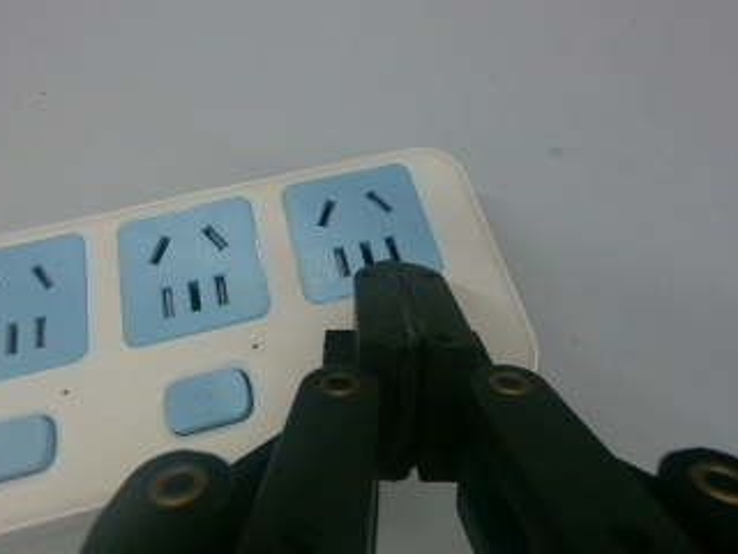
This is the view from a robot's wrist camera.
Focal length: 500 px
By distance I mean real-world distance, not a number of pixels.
Between point <427, 405> and point <351, 144>, what's the distance?
0.119 metres
What is the distance between point <605, 61> and point <314, 372>, measured point to point?
It comes to 0.183 metres.
How far is it from point <681, 151> over to point <725, 354>?
Roughly 0.072 metres in a straight line.
Camera distance of point <31, 86>?
It's about 0.184 metres away.
Estimate how far from the lens point <605, 61> is.
About 0.194 metres from the camera.
